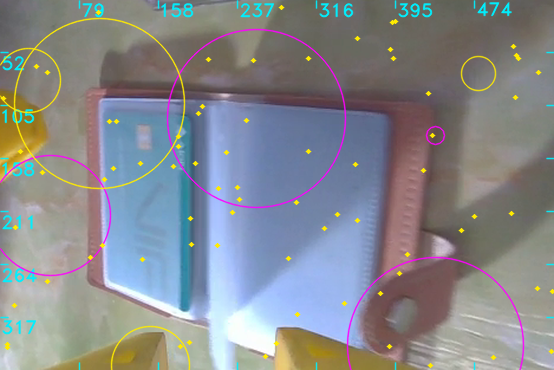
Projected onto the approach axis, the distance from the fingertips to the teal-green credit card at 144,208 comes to 0.113 metres.
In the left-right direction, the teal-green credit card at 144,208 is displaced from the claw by 0.032 metres to the left.
